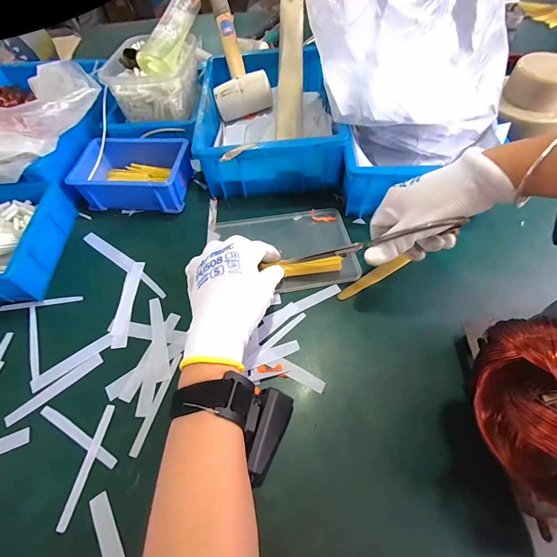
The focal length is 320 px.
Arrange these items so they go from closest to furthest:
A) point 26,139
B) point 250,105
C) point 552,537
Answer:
point 552,537 < point 26,139 < point 250,105

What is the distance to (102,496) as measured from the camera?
26.8cm

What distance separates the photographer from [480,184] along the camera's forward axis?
25.8cm

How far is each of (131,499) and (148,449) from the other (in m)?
0.04

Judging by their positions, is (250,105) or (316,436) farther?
(250,105)

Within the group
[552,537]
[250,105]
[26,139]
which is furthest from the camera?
[250,105]

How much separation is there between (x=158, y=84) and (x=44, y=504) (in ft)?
1.59

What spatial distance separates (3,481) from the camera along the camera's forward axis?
0.27m

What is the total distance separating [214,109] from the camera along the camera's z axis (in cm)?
50.9

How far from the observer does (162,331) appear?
0.35 meters

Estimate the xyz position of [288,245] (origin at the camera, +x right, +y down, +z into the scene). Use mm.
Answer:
(13, -44, 419)

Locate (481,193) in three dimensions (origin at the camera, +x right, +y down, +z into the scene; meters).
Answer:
(0.167, -0.070, 0.263)

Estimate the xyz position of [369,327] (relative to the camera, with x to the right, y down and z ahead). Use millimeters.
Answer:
(103, 55, 358)

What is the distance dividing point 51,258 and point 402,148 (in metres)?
0.47

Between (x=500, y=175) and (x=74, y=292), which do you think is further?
(x=74, y=292)

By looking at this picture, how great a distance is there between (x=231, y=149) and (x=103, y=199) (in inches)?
7.59

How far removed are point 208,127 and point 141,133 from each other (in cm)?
9.5

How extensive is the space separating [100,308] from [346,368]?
0.931 ft

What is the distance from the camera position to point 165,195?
41.8 centimetres

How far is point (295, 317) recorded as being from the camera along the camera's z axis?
361mm

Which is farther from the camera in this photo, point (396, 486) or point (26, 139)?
point (26, 139)

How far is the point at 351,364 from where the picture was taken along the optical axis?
0.33 metres

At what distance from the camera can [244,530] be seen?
0.733 feet
